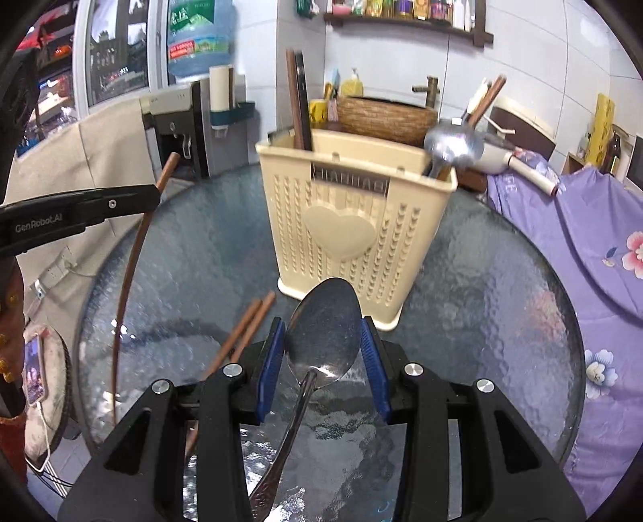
[INFO] depth at point [242, 266]: 30 cm
[INFO] the spoon @ [323, 325] distance from viewpoint: 11 cm
[INFO] the basket @ [354, 224] camera distance: 17 cm
[INFO] distance from the basket @ [354, 224] to the spoon @ [323, 325]: 8 cm
